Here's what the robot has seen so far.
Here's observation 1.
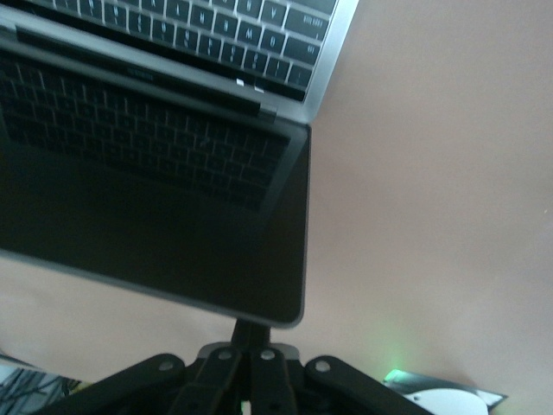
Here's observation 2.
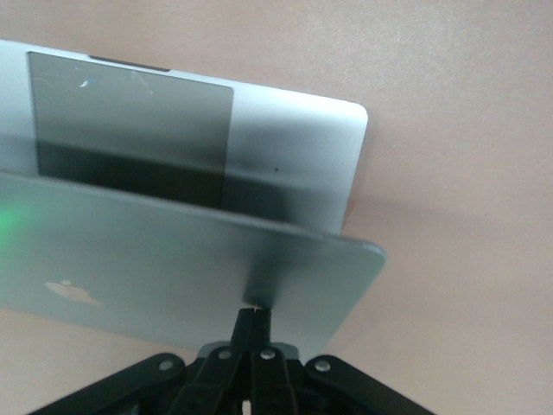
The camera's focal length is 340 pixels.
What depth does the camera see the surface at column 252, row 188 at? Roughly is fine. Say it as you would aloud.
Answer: Twenty-two centimetres
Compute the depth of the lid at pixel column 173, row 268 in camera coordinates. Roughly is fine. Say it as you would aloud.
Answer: Fifteen centimetres
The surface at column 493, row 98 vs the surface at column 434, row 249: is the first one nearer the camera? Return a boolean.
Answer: True
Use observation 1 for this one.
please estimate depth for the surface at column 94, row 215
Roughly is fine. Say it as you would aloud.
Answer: Fifteen centimetres
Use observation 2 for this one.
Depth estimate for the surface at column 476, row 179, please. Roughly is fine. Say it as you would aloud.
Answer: Twenty-two centimetres
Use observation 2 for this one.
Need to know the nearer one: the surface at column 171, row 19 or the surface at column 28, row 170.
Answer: The surface at column 171, row 19
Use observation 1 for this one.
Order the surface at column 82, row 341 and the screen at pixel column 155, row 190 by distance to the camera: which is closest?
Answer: The screen at pixel column 155, row 190
